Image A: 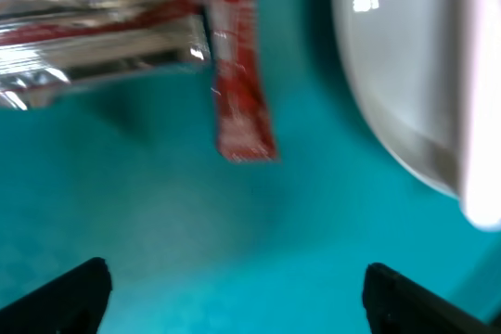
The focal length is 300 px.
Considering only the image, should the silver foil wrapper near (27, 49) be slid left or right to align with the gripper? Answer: right
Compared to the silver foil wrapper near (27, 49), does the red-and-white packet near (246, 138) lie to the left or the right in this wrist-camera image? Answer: right
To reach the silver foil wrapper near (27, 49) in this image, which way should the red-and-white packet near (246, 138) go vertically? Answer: up
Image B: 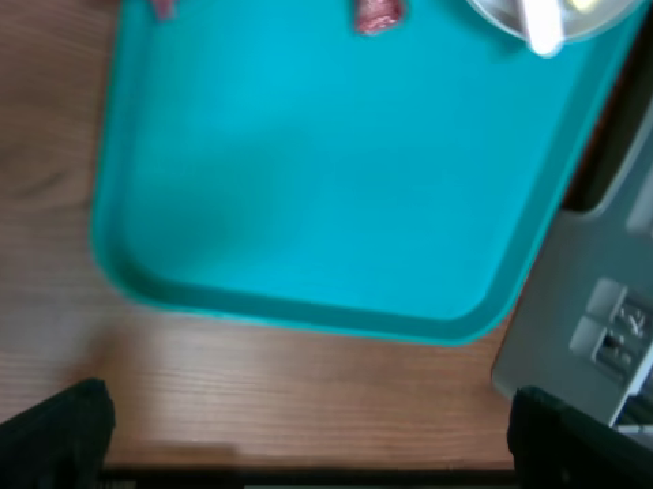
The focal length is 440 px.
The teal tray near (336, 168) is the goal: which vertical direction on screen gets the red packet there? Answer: down
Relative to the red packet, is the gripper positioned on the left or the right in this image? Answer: left
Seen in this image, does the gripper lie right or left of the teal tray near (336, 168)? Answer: left
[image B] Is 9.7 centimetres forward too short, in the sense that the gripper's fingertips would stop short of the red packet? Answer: yes
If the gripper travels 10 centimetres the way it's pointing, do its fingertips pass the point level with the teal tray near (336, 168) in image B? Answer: no
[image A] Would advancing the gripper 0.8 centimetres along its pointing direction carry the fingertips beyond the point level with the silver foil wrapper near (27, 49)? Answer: no
